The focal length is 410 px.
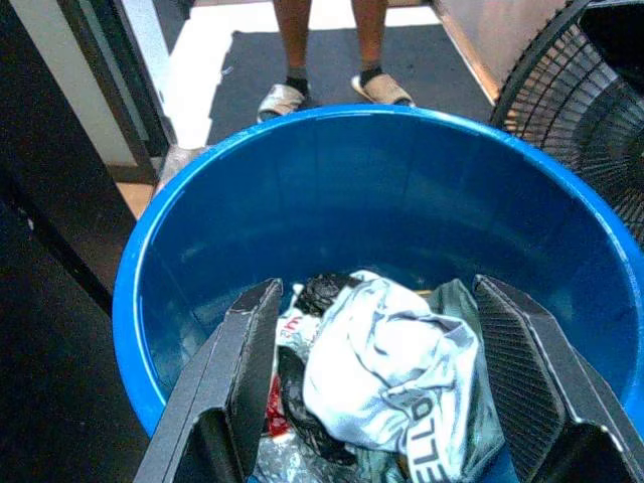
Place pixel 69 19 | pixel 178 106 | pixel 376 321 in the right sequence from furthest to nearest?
pixel 178 106 > pixel 69 19 > pixel 376 321

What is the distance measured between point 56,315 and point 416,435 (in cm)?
26.9

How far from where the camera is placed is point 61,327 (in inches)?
11.25

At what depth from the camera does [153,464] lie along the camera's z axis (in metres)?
0.064

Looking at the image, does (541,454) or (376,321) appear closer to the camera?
(541,454)

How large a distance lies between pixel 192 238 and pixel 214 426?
0.778ft

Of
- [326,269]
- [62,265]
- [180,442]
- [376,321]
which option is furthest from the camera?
[326,269]

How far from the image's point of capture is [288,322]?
0.431 meters

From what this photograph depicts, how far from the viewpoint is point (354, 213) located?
16.09 inches

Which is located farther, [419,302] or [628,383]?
[419,302]

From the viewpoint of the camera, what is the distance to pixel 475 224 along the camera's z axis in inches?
14.67

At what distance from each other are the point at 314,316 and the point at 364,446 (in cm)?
14.6

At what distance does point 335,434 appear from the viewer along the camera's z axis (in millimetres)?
316

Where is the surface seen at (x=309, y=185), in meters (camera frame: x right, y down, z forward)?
(-0.014, -0.050, 0.369)

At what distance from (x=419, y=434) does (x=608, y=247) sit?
0.183 meters

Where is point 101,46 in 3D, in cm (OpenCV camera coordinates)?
(-48.8, -42.5, 89.2)

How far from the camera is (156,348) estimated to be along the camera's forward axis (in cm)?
23.4

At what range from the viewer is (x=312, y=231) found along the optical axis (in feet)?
1.350

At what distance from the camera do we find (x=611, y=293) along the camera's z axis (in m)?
0.254

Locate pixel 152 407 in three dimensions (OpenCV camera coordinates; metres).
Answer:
(-0.073, 0.070, 0.173)

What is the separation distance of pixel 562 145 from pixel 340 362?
0.297 m

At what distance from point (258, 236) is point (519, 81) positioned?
29.0 cm

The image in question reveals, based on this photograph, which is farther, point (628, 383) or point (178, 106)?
point (178, 106)
